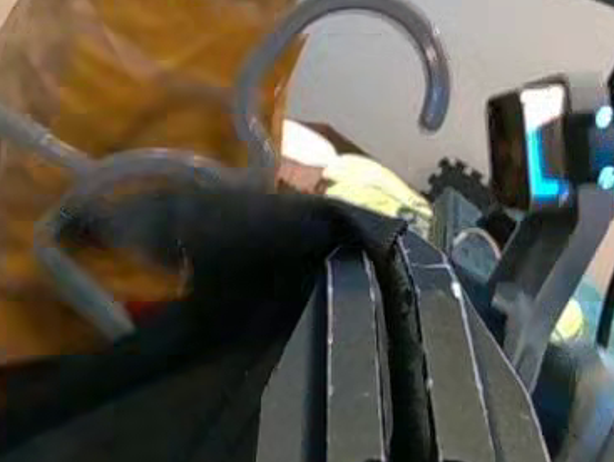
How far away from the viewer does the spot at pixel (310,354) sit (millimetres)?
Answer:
Approx. 79 millimetres
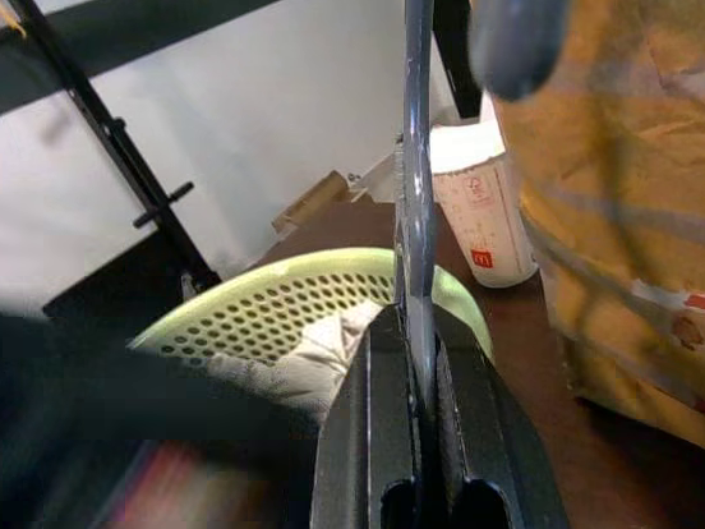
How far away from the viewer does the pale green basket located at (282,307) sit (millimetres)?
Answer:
Approx. 444 millimetres
